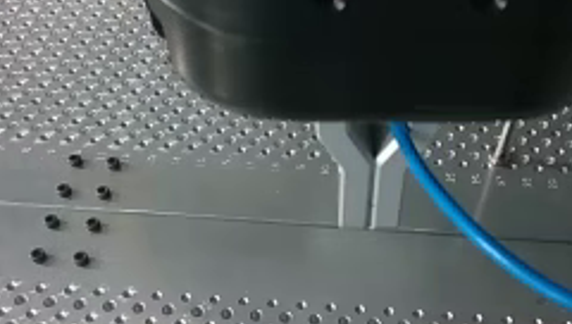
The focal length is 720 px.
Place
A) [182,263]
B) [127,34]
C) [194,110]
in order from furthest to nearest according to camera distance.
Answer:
[127,34] → [194,110] → [182,263]

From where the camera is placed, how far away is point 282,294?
19.71 inches

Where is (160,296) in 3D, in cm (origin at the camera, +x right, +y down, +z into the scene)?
(-8.6, 9.3, 50.2)

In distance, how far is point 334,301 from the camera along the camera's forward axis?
496 millimetres

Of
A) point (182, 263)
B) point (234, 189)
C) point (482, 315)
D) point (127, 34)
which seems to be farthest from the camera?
point (127, 34)

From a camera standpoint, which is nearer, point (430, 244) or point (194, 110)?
point (430, 244)

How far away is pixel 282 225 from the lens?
1.774ft

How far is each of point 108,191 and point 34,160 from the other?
0.07 m

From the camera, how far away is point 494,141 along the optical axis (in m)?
0.59

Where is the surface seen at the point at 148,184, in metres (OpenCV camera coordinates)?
(-0.106, 0.018, 0.567)

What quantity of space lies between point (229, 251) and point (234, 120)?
0.13m

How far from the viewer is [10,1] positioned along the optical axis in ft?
2.37

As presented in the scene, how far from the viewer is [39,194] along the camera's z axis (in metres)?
0.56

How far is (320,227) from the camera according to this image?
53.7cm

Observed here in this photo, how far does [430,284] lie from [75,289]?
0.25 m

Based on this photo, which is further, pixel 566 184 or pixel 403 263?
pixel 566 184

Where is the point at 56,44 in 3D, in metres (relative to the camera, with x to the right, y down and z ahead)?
(-0.211, -0.108, 0.680)

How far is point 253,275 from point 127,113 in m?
0.20

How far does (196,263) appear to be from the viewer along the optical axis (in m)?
0.52

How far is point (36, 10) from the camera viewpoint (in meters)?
0.71

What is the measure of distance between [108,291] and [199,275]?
0.06 m

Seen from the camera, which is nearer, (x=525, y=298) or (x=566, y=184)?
(x=525, y=298)

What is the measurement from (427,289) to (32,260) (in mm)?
280
